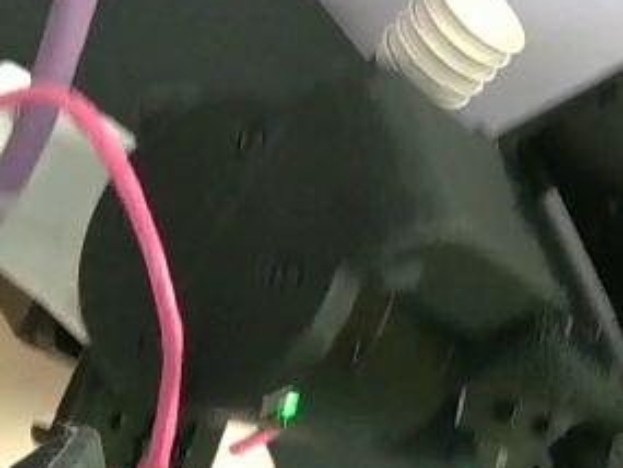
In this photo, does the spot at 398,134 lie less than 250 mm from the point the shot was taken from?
yes
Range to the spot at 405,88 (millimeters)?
Around 143 mm.
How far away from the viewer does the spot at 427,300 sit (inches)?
It's 5.5 in away.
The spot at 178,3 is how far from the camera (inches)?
Somewhere near 28.9 in.
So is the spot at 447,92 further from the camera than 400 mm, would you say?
yes
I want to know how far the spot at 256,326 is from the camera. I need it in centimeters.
Roughly 13.6 cm from the viewpoint.
